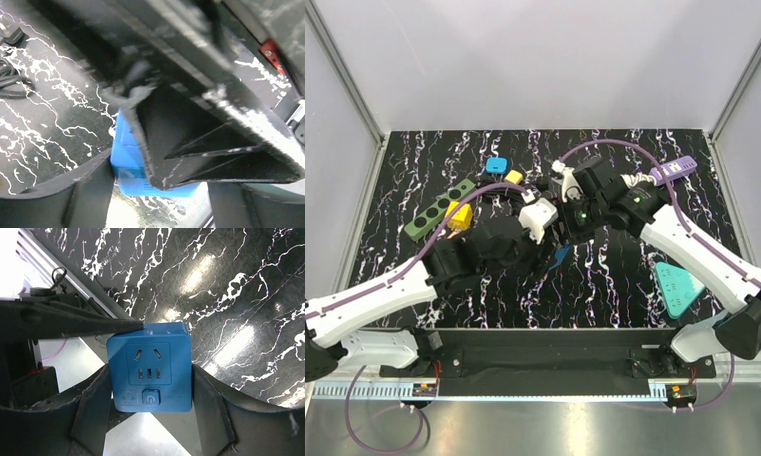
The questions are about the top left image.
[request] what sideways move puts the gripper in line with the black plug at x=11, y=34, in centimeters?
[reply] I'd say 26.9 centimeters left.
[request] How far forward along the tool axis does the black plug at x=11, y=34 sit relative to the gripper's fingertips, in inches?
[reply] Looks like 11.1 inches.
